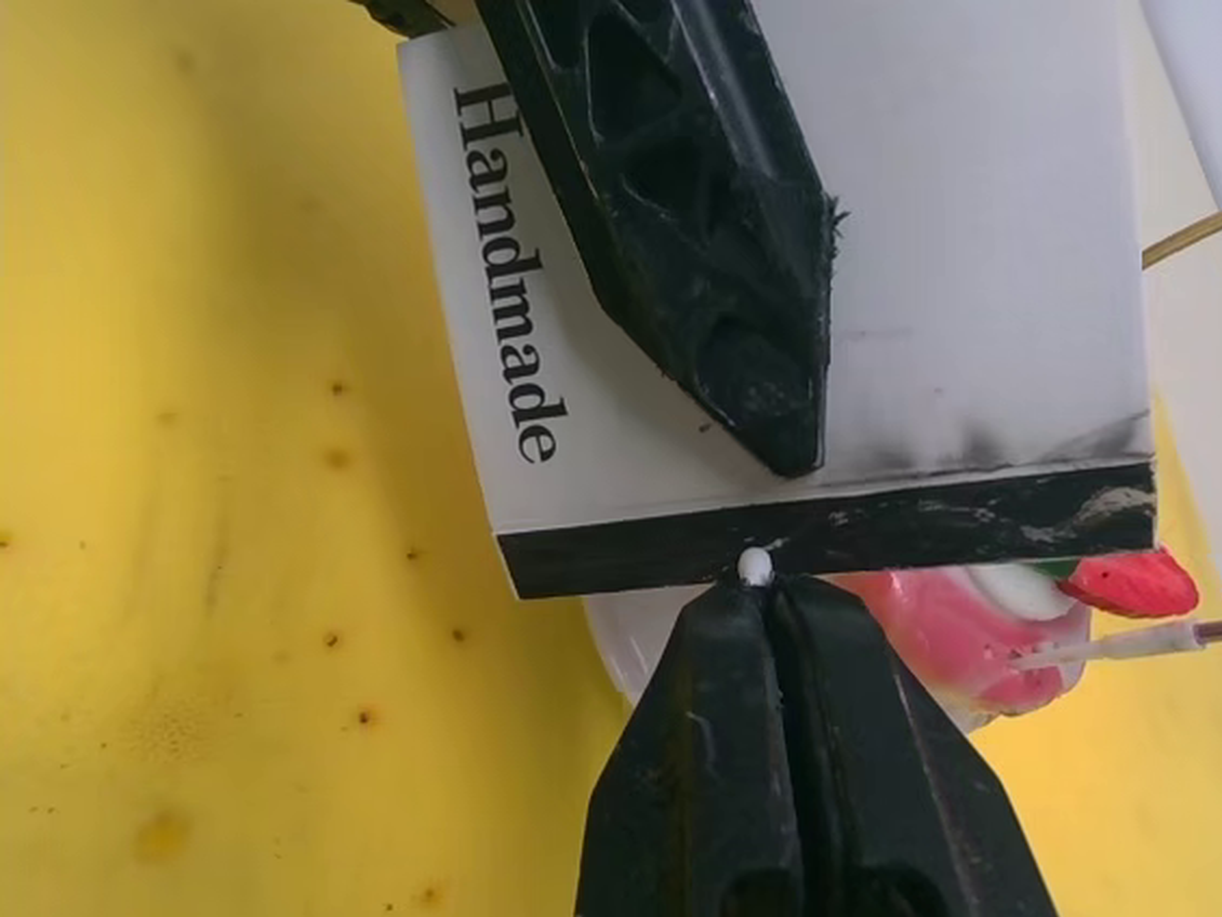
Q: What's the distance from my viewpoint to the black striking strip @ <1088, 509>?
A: 9.3 cm
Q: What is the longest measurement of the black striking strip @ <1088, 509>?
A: 7.8 cm
